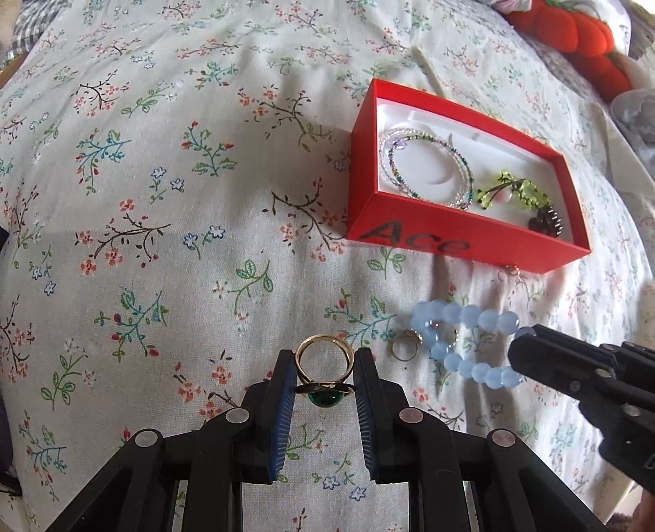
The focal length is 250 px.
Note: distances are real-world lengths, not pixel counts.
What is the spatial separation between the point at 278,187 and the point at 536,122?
40.6 cm

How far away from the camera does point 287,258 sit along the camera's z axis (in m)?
0.174

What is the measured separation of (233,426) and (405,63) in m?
0.368

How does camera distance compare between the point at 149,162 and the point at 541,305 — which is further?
the point at 541,305

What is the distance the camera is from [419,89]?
0.816ft

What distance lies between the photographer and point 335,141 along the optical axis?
0.205 metres

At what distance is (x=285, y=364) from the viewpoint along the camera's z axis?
108mm

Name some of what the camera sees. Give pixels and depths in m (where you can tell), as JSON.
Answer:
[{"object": "red plush", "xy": [581, 41]}, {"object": "red box", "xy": [409, 235], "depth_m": 0.176}, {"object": "green stone", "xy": [326, 370], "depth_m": 0.161}, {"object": "small gold ring", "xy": [404, 348]}]

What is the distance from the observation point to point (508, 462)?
5.6 cm

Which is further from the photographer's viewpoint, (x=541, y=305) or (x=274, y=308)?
(x=541, y=305)

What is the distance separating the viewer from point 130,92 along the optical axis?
0.567 ft

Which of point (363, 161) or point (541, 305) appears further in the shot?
point (541, 305)

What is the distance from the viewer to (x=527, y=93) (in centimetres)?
33.4

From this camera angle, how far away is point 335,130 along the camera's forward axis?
8.19 inches

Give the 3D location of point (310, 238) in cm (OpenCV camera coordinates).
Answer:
(-1.1, -2.2, 17.9)

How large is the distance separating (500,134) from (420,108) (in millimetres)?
71

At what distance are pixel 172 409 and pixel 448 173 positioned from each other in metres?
0.217

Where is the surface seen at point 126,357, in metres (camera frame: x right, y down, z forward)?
(-0.108, 0.044, 0.131)
